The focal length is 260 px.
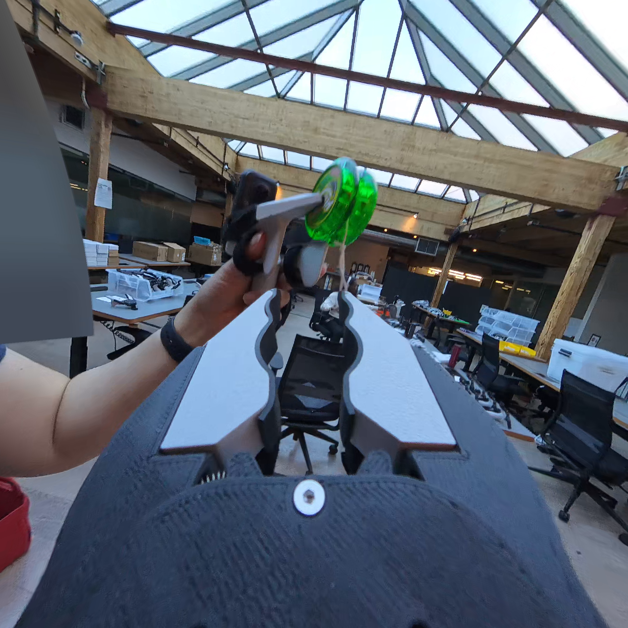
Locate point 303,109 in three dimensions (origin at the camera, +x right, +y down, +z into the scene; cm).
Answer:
(-14.4, -285.3, 368.0)

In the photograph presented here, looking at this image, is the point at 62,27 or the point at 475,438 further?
the point at 62,27

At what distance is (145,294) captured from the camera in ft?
6.45

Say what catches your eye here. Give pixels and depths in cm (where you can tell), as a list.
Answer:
- string [342,268]
- black office chair [312,380]: 168.4 cm
- yoyo [360,203]: 17.4 cm

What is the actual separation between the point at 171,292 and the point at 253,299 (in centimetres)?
225.0

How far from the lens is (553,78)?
3945 millimetres

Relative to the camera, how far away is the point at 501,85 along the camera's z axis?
15.106 feet

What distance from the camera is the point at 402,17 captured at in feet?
15.59

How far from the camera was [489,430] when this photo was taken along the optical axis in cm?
6.6

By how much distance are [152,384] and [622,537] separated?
10.459 ft

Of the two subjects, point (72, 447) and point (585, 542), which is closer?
point (72, 447)

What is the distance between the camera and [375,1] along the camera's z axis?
466.6cm

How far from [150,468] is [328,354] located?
4.798 feet

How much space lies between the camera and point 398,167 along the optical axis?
3.69 meters

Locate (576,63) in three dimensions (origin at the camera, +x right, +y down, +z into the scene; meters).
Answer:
(3.560, -3.400, 3.573)

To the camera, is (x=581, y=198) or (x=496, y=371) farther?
(x=581, y=198)

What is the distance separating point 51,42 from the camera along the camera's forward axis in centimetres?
319.8

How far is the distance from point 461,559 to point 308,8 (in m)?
7.19
